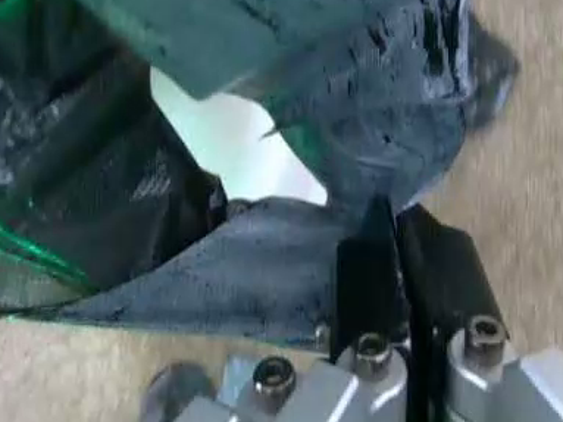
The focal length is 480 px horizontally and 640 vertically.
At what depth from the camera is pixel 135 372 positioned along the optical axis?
35.5 cm

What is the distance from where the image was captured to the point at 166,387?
34.2cm

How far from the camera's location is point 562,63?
30.6 centimetres

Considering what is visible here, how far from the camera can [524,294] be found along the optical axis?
28.3cm

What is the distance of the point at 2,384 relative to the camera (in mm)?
390

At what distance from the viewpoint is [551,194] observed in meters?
0.291

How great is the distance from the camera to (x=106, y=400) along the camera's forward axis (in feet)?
1.173

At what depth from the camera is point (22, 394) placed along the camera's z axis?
38.2cm

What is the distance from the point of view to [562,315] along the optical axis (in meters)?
0.274

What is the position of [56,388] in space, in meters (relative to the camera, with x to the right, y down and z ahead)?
(-0.165, 0.099, 0.373)

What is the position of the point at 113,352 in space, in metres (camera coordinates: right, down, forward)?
(-0.121, 0.077, 0.363)

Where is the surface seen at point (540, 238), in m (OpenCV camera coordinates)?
(0.166, 0.013, 0.288)

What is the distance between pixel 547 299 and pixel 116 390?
0.977 feet
